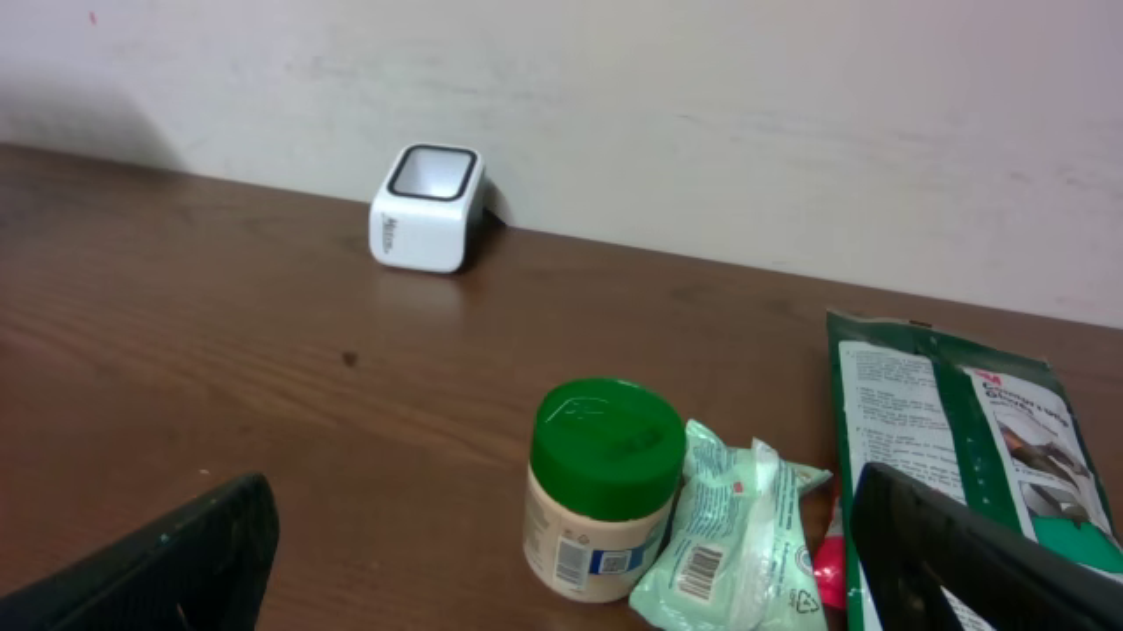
So to get the small white cube scanner to the green lid, are we moving it closer to the camera or farther from the camera?

closer

To bring the small white cube scanner to the green lid, is the motion to the right or to the left in the image?

right

Tell me whether the small white cube scanner needs to go down or up in the image to reach the green lid.

down

I need to know whether the green lid is narrow enough for fingers that open to 30 mm. Is it? Write 1 for yes and 0 for no.

0

